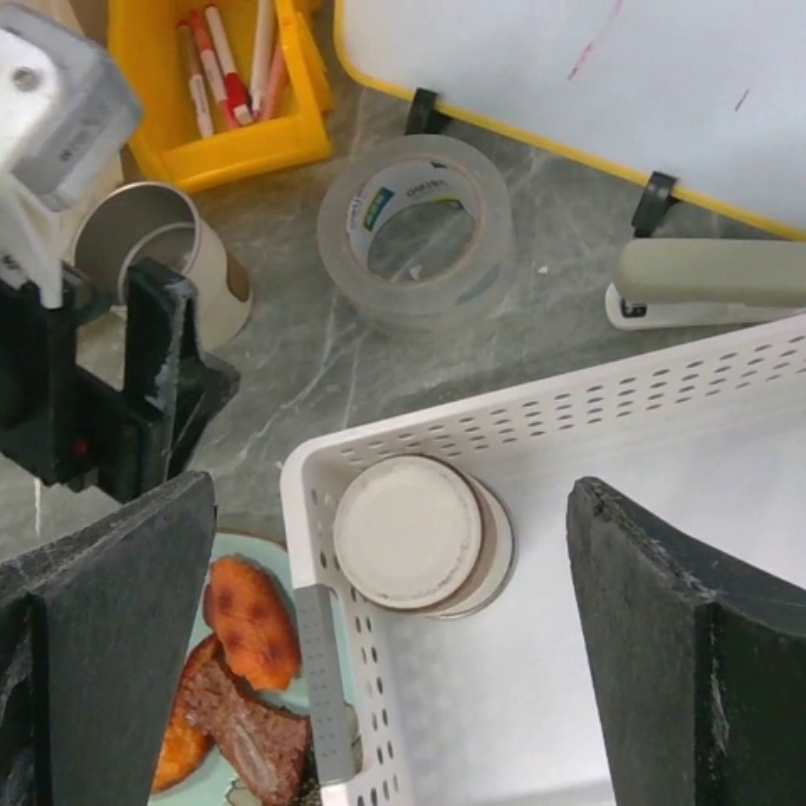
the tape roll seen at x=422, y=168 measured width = 10.6 cm.
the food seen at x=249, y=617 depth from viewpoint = 37.4 cm.
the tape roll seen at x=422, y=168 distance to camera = 42.1 cm.
